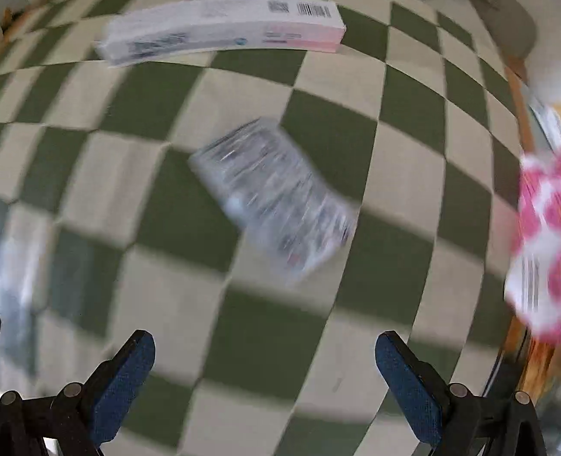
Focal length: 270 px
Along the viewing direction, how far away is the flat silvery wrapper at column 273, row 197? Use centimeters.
18.3 cm

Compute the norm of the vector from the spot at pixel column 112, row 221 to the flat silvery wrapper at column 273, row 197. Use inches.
4.7 in

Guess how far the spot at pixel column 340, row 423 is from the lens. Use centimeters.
17.2 cm

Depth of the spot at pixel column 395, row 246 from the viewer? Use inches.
7.6 in

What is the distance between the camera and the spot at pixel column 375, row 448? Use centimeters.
17.3 cm

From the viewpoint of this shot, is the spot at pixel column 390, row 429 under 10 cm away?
nope

